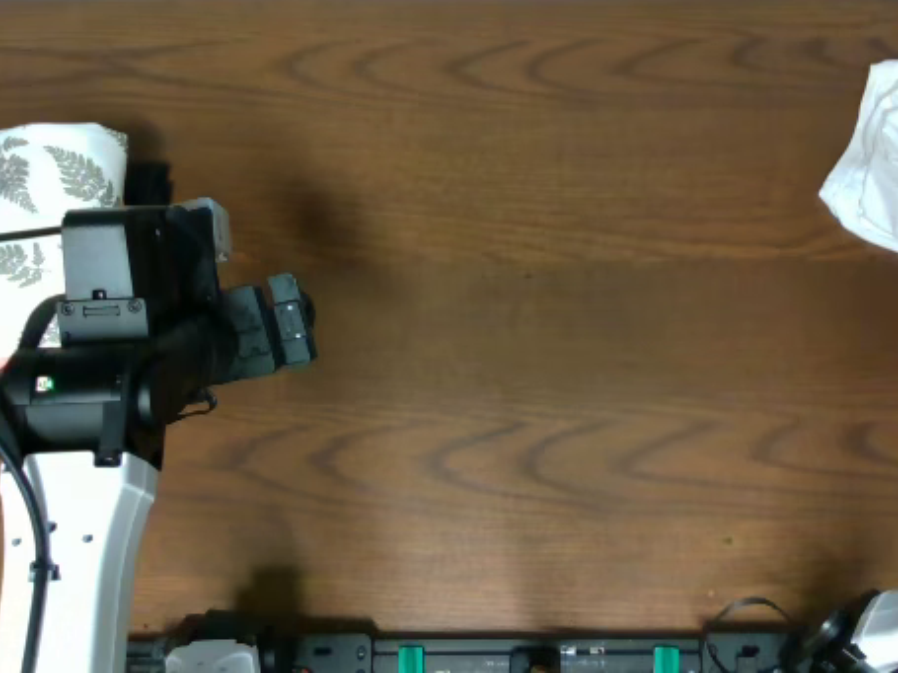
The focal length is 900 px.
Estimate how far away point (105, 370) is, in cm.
46.1
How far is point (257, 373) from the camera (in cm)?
63.3
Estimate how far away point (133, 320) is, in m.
0.509
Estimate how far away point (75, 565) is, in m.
0.427
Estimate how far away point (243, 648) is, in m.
0.672
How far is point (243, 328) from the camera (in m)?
0.629
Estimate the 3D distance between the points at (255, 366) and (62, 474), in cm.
20.1
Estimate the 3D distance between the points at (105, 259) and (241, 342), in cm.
14.4
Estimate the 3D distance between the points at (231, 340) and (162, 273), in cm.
9.9
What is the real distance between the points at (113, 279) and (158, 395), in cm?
7.5
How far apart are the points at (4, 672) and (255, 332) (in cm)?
27.2
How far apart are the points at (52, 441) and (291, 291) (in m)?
0.228
